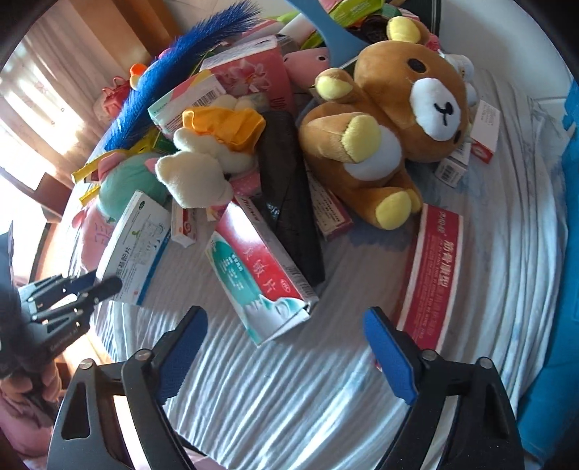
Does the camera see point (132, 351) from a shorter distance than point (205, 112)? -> no
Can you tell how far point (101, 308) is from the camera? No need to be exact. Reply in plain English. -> It's roughly 0.24 metres from the lens.
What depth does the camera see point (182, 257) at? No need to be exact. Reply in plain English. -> Estimated at 0.23 metres.
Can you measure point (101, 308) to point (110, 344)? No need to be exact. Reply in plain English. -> roughly 0.06 metres
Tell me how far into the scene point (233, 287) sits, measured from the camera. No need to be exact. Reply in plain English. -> That's 0.18 metres.
